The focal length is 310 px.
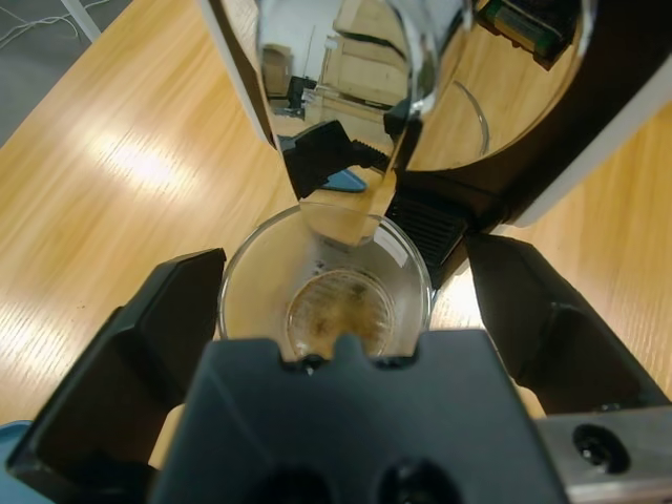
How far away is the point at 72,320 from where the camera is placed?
221mm

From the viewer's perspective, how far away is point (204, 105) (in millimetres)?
277

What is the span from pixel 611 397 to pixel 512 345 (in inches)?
1.09

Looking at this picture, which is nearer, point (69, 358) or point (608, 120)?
point (608, 120)

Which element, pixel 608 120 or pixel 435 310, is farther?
pixel 435 310

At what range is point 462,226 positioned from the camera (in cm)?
11.1

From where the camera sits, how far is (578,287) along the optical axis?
208mm

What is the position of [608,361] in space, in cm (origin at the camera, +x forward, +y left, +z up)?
(6.5, -5.6, -1.9)

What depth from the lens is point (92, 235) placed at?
0.794ft

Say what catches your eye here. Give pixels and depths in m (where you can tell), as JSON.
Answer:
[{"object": "glass cup", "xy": [326, 290]}, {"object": "chrome spout", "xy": [348, 116], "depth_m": 0.054}]

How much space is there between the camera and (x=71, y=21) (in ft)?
5.030

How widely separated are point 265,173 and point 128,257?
121 mm

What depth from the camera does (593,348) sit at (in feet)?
0.225

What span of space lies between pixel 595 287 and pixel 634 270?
0.103 ft

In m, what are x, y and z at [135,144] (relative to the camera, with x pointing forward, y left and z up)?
(0.269, 0.179, 0.111)

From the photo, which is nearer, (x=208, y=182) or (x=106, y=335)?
(x=106, y=335)

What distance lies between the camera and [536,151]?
7.5 cm

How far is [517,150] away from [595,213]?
0.203 meters
